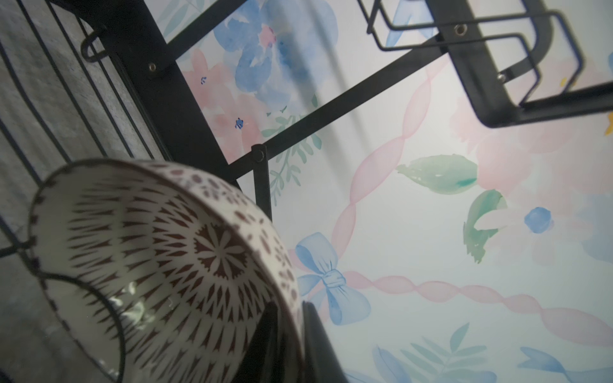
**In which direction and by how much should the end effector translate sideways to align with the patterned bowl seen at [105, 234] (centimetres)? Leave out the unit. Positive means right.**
-8.7

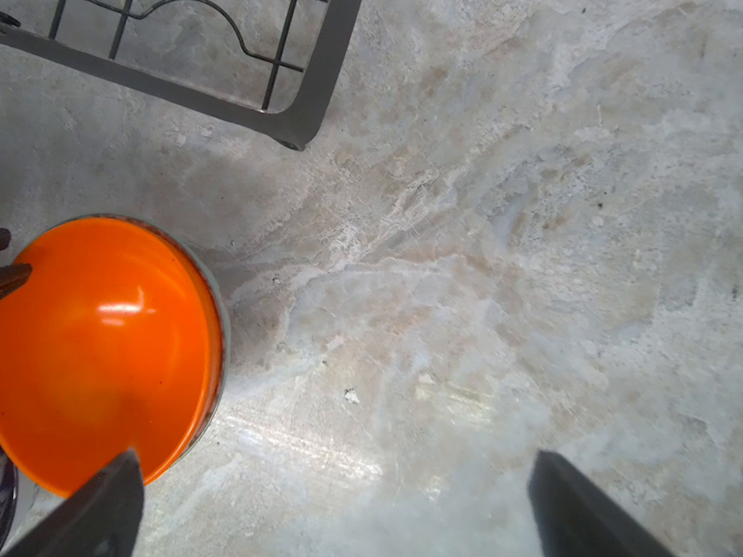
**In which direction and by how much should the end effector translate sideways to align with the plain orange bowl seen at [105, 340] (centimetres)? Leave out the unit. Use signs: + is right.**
-11.4

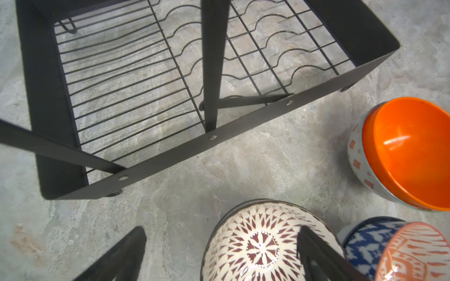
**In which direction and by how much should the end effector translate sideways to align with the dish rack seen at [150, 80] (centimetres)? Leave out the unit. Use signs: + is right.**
-10.5

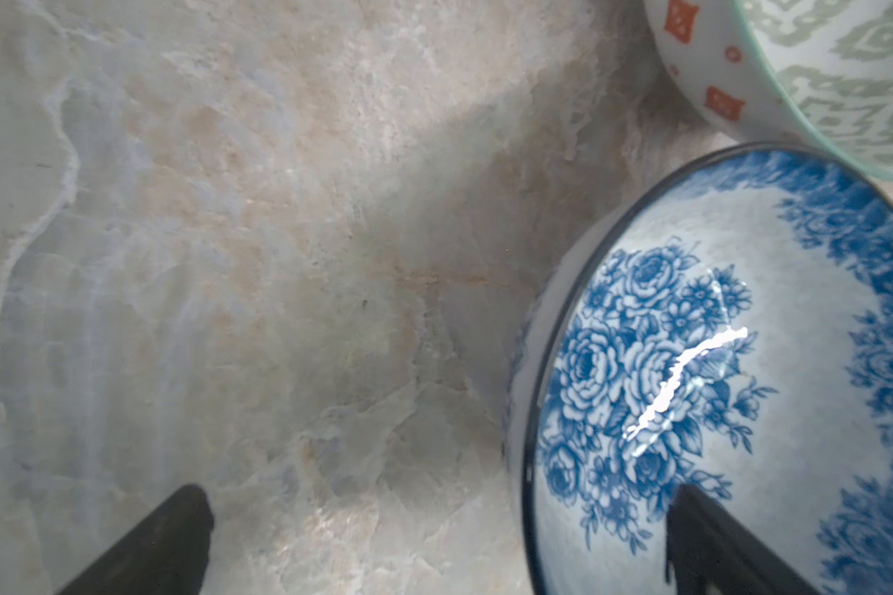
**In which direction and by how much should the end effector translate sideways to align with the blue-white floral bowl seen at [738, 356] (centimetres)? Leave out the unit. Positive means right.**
9.4

